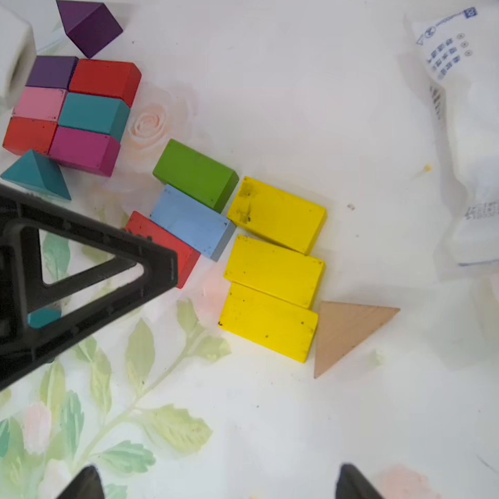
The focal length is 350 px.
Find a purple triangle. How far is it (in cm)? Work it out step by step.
Pixel: (87, 26)
Endpoints: (66, 35), (104, 4)
Size in the image = √((104 - 66)² + (35 - 4)²) = 49 px
True size ≈ 4.2 cm
Depth = focal length · true size / size in the image = 350 · 4.2 / 49 = 30.0 cm
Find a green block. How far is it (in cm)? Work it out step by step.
Pixel: (193, 174)
Endpoints: (186, 194), (206, 156)
Size in the image = √((206 - 186)² + (194 - 156)²) = 43 px
True size ≈ 3.0 cm
Depth = focal length · true size / size in the image = 350 · 3.0 / 43 = 24.4 cm
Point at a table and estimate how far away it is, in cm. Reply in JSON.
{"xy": [321, 91], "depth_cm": 24.6}
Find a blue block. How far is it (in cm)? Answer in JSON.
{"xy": [191, 218], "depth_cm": 25.2}
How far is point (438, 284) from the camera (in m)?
0.205
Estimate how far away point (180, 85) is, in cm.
28.9
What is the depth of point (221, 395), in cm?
24.1
